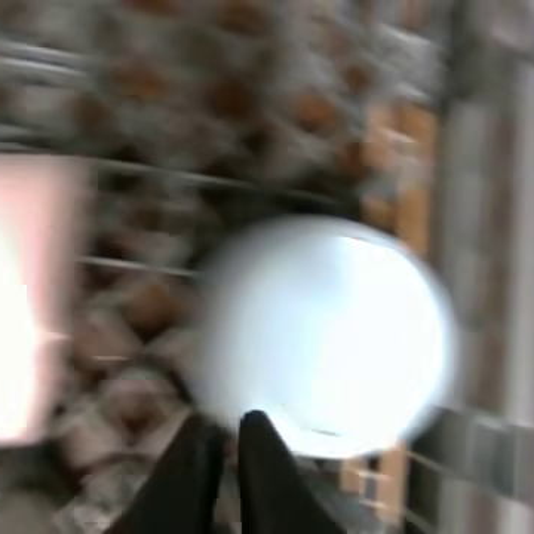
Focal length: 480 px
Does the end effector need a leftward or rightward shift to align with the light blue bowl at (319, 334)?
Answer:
right
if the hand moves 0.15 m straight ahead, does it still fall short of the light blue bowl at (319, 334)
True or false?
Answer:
false
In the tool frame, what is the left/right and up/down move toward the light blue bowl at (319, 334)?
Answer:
right by 0.039 m, then down by 0.034 m
